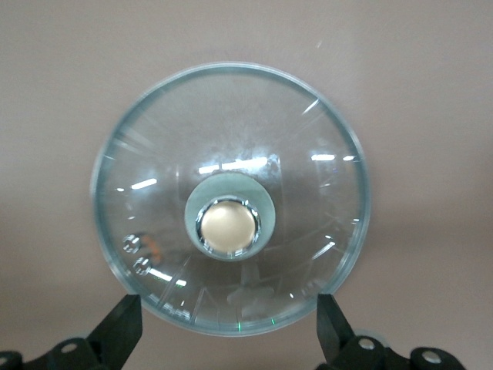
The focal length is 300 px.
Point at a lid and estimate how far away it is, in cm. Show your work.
Position in the image: (231, 139)
Edges: (127, 288), (335, 111)
Size in pixels = √((335 − 127)² + (288 − 111)²) = 273 px
Actual size ≈ 23.9 cm
Distance = focal length × actual size / size in pixels = 300 × 23.9 / 273 = 26.3 cm
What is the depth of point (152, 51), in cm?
24.1
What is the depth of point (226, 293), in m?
0.27
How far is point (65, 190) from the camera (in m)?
0.26
